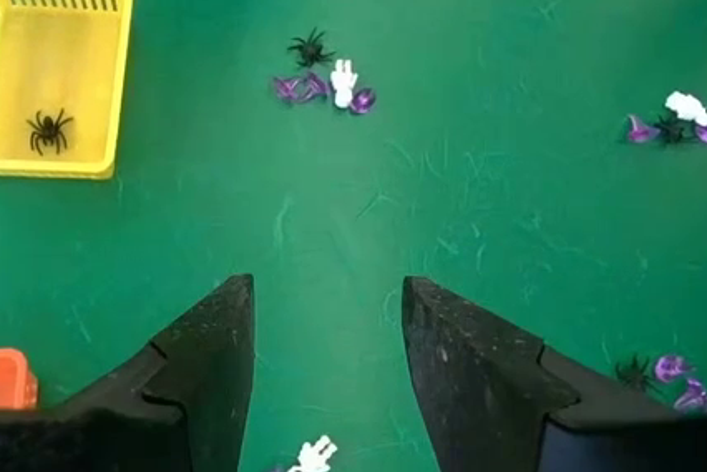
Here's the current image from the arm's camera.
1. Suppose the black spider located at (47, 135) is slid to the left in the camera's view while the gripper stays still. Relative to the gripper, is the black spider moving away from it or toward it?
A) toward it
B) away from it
B) away from it
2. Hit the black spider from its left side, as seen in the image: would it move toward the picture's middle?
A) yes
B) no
A) yes
